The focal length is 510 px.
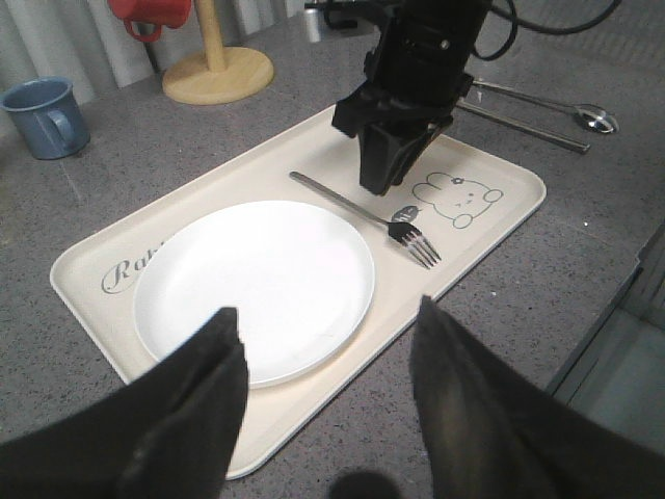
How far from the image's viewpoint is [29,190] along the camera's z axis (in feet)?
1.769

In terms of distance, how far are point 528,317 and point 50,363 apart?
34.7 centimetres

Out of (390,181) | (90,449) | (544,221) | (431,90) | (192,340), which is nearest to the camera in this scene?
(90,449)

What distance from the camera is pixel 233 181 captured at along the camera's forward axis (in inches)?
20.30

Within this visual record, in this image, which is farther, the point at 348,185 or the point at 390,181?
the point at 348,185

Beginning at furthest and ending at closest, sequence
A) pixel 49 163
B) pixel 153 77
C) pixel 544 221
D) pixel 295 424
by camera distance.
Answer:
pixel 153 77 → pixel 49 163 → pixel 544 221 → pixel 295 424

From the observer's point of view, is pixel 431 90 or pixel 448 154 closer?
pixel 431 90

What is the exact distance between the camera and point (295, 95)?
64.6 cm

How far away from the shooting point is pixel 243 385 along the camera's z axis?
0.365ft

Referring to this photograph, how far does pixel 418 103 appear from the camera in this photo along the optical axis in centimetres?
35.9

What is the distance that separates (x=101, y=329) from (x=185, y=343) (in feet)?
1.086

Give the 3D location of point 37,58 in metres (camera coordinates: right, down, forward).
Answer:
(-0.355, -0.202, 0.618)

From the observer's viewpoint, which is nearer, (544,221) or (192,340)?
(192,340)

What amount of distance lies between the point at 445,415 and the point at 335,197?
1.271 ft

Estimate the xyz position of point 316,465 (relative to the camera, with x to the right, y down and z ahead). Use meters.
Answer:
(-0.010, 0.141, 0.304)

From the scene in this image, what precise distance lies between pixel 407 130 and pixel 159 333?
233mm

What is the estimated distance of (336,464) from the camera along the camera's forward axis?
303 millimetres

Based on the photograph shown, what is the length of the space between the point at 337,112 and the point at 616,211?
266mm

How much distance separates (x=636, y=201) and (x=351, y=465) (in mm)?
334

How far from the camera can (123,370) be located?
353 mm

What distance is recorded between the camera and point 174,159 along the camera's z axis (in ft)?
1.836

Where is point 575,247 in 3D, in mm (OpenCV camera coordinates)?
(195, 17, 413)

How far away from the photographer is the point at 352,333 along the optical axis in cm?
35.4
